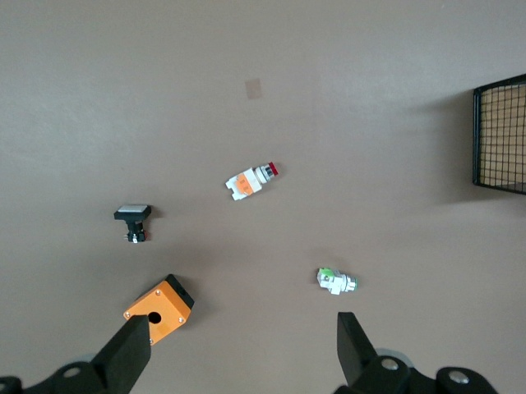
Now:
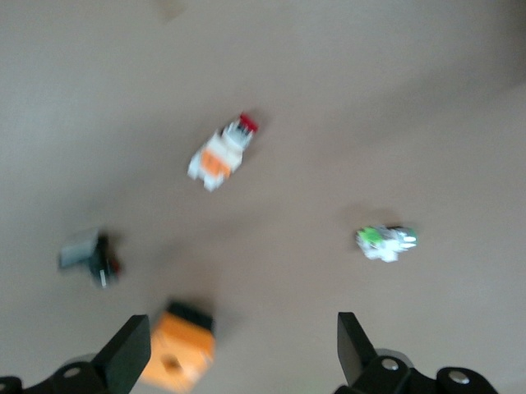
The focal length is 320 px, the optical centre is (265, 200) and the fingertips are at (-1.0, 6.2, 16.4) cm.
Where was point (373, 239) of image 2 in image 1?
[328, 274]
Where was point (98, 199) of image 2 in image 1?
[158, 184]
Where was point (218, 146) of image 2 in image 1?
[250, 175]
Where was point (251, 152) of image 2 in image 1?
[268, 187]
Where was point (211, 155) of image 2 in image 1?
[244, 178]
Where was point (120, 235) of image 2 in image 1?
[159, 213]
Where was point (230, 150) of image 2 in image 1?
[256, 179]
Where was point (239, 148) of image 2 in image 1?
[262, 181]
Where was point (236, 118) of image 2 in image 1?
[266, 163]
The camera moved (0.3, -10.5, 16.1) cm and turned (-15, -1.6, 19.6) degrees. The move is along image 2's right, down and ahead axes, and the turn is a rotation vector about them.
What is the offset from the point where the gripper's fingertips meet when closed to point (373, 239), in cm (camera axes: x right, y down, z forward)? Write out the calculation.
Match in image 1: (328, 274)
Lens distortion: small
Without the rotation = (328, 274) rotated by (15, 1.6, -19.6) degrees = (343, 164)
Shift in y = 164 − 239 = -75 px
Pixels from centre = 164 − 200 = -36 px
Depth = (focal length × move down − pixels from centre × move ahead) / shift = (320 × (-10.5) − (-36) × 16.1) / (-75) = (-3360 − (-579.6)) / (-75) = -2780.4 / (-75) = 37.1 cm
Right of the camera = (x − centre x) × depth / focal length = (373 − 265) × 37.1 / 320 = 12.5 cm
Down from the camera = (y − centre y) × depth / focal length = (239 − 200) × 37.1 / 320 = 4.5 cm
Offset = (right, down, depth) − fingertips = (12.5, 4.5, 37.1) − (-1.0, 6.2, 16.4) = (13.5, -1.7, 20.7) cm
Between the fingers? no
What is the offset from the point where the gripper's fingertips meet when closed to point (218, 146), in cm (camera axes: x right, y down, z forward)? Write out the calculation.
Match in image 1: (250, 175)
Lens distortion: small
Without the rotation = (250, 175) rotated by (15, 1.6, -19.6) degrees = (236, 94)
Shift in y = 94 − 146 = -52 px
Pixels from centre = 94 − 200 = -106 px
Depth = (focal length × move down − pixels from centre × move ahead) / shift = (320 × (-10.5) − (-106) × 16.1) / (-52) = (-3360 − (-1706.6)) / (-52) = -1653.4 / (-52) = 31.8 cm
Right of the camera = (x − centre x) × depth / focal length = (218 − 265) × 31.8 / 320 = -4.7 cm
Down from the camera = (y − centre y) × depth / focal length = (146 − 200) × 31.8 / 320 = -5.4 cm
Offset = (right, down, depth) − fingertips = (-4.7, -5.4, 31.8) − (-1.0, 6.2, 16.4) = (-3.7, -11.6, 15.4) cm
Between the fingers? no
